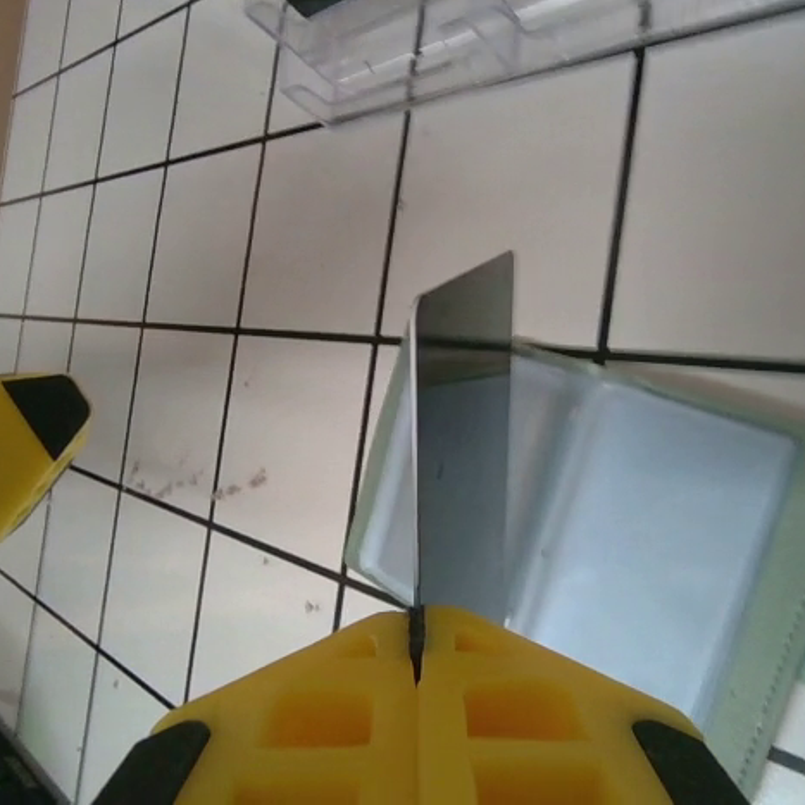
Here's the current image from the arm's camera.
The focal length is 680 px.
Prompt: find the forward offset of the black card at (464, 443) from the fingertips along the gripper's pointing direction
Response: Around 0.022 meters to go.

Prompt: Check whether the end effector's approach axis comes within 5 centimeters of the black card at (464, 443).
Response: Yes

